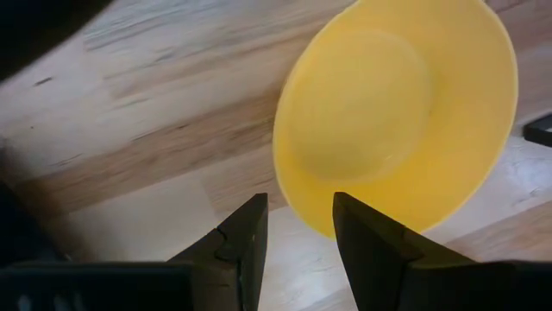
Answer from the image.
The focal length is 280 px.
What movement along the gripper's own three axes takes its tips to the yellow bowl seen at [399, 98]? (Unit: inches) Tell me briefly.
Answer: 2.3 inches right, 1.3 inches up and 2.5 inches forward.
